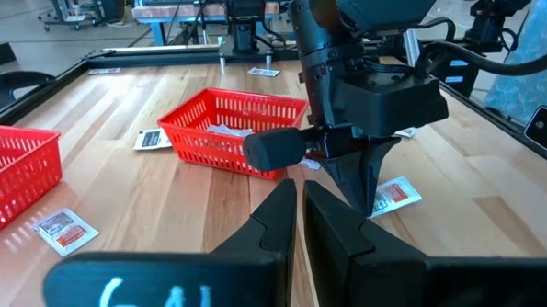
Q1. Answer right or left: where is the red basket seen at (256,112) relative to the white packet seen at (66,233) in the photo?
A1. right

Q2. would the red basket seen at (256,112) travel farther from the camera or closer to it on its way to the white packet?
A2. closer

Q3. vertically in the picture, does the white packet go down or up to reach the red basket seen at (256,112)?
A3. up

